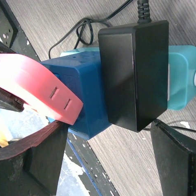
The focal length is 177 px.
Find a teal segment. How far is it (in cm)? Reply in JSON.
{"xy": [183, 78], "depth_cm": 12.8}
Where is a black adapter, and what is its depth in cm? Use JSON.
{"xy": [134, 73], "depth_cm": 10.7}
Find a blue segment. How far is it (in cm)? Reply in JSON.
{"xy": [81, 81], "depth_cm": 11.8}
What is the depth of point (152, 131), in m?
0.146
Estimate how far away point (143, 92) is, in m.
0.115
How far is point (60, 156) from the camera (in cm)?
12.5
